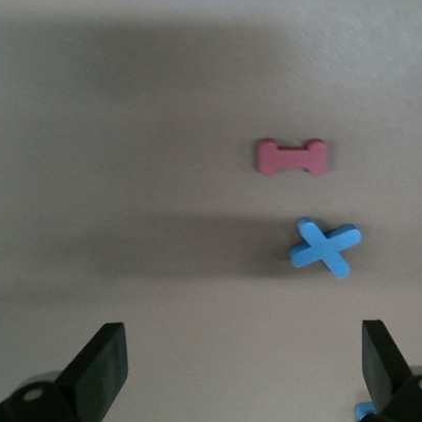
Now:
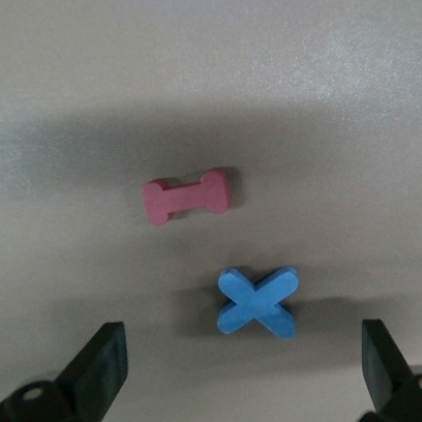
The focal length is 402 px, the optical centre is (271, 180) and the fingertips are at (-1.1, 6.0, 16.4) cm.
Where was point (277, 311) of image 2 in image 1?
[339, 256]
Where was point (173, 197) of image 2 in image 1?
[283, 156]
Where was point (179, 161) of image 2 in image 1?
[290, 126]
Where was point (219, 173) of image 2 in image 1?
[325, 145]
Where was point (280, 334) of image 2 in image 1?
[337, 273]
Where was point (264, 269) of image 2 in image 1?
[335, 223]
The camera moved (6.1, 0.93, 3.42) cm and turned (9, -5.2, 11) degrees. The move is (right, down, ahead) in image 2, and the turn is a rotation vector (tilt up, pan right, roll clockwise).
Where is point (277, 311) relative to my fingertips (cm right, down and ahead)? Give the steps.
Match in image 1: (339, 256)
Lens distortion: small
With the camera's turn undone = (339, 256) rotated by (-9, 5.2, -11) degrees = (401, 307)
Disparity in x = 401 - 277 = 124 px
Pixels from centre = 401 - 271 = 130 px
Depth = (focal length * move right - pixels from centre * move ahead) / disparity = (402 * 6.1 - 130 * 3.42) / 124 = (2452.2 - 444.6) / 124 = 2007.6 / 124 = 16.2 cm
Right of the camera = (x - centre x) * depth / focal length = (277 - 271) * 16.2 / 402 = 0.2 cm
Down from the camera = (y - centre y) * depth / focal length = (311 - 180) * 16.2 / 402 = 5.3 cm
From the fingertips = (right, down, depth) - fingertips = (0.2, 5.3, 16.2) - (-1.1, 6.0, 16.4) = (1.3, -0.7, -0.2) cm
Between the fingers? yes
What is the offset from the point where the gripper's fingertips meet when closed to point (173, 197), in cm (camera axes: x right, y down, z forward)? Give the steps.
Match in image 1: (283, 156)
Lens distortion: small
With the camera's turn undone = (283, 156) rotated by (-9, 5.2, -11) degrees = (321, 214)
Disparity in x = 321 - 173 = 148 px
Pixels from centre = 321 - 271 = 50 px
Depth = (focal length * move right - pixels from centre * move ahead) / disparity = (402 * 6.1 - 50 * 3.42) / 148 = (2452.2 - 171) / 148 = 2281.2 / 148 = 15.4 cm
Right of the camera = (x - centre x) * depth / focal length = (173 - 271) * 15.4 / 402 = -3.8 cm
Down from the camera = (y - centre y) * depth / focal length = (197 - 180) * 15.4 / 402 = 0.7 cm
From the fingertips = (right, down, depth) - fingertips = (-3.8, 0.7, 15.4) - (-1.1, 6.0, 16.4) = (-2.7, -5.3, -1.0) cm
Between the fingers? no
